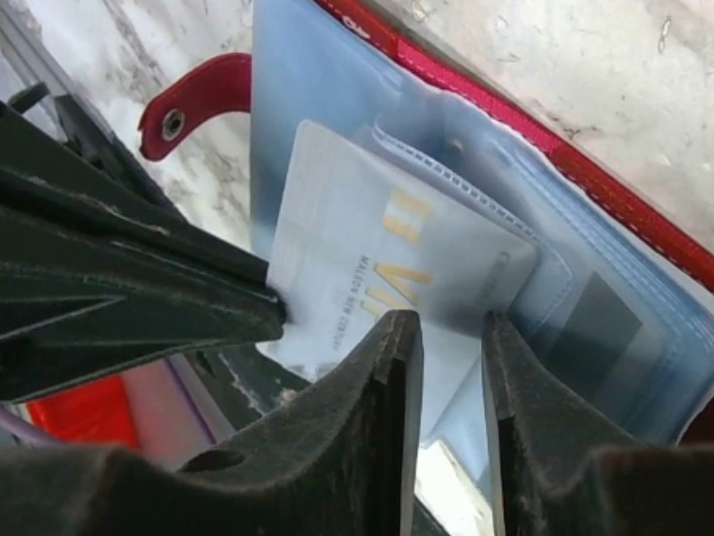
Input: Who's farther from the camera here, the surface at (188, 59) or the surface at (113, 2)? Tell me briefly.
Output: My answer is the surface at (113, 2).
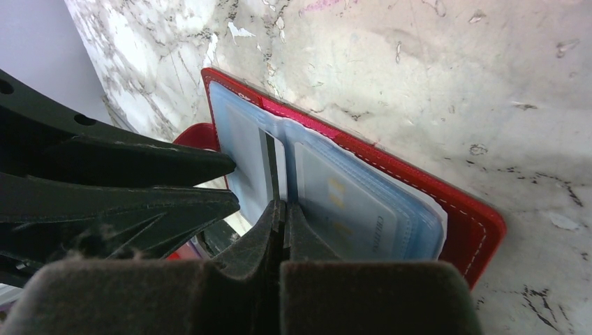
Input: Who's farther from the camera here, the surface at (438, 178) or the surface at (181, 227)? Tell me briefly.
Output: My answer is the surface at (181, 227).
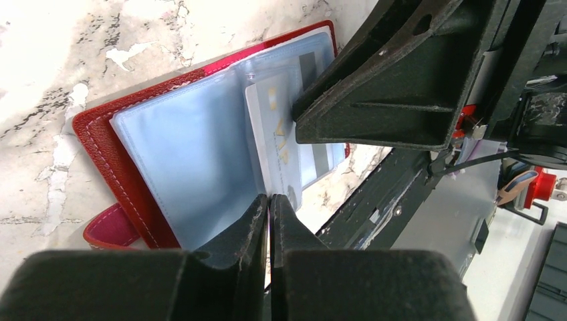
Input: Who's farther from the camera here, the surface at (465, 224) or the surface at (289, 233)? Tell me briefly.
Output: My answer is the surface at (465, 224).
